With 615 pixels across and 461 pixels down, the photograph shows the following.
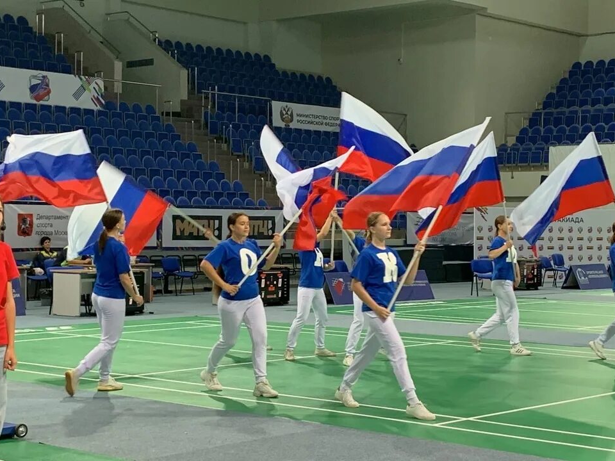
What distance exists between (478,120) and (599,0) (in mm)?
9163

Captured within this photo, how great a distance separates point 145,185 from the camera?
29.8 meters

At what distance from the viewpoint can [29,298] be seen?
26.8 metres

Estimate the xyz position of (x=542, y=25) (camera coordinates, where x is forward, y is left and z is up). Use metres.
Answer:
(41.79, -9.51, 8.32)

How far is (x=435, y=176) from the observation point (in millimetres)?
12709

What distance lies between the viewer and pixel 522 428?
10.0 metres

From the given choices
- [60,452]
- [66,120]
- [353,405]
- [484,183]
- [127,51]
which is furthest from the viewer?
[127,51]

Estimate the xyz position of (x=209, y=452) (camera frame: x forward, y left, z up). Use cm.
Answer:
(883, 84, -190)

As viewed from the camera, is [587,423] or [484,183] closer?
[587,423]

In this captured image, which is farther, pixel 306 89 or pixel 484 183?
pixel 306 89

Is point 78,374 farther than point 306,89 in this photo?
No

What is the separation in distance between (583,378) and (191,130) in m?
24.9

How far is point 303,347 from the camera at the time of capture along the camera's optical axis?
16.9 meters

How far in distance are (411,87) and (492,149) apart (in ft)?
86.2

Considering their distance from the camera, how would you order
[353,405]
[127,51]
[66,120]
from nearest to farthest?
1. [353,405]
2. [66,120]
3. [127,51]

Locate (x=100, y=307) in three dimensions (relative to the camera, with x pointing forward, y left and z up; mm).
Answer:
(11976, 2399, -886)

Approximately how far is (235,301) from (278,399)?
121 centimetres

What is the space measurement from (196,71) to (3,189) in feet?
77.0

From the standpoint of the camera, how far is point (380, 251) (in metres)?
10.7

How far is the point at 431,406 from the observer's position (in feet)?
36.9

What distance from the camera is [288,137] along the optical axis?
3732 cm

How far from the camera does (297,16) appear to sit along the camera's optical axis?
41.0 m

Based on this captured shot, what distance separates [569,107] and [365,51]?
867 centimetres
